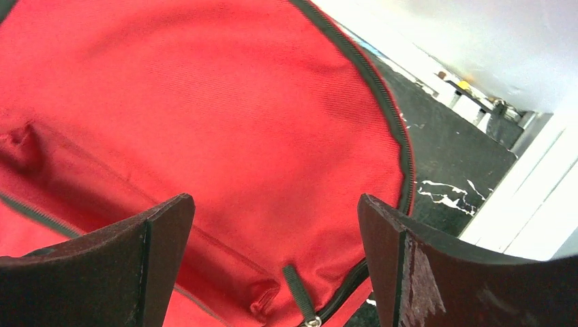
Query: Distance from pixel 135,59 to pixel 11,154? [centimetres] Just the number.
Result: 10.3
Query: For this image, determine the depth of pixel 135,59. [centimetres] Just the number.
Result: 19.3
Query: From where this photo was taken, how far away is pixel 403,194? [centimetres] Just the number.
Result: 19.4
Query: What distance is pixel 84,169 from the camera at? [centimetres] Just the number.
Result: 21.3
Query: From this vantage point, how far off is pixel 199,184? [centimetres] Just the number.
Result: 21.9
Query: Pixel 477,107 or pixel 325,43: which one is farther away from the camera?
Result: pixel 477,107
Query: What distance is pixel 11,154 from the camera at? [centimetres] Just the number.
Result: 19.3
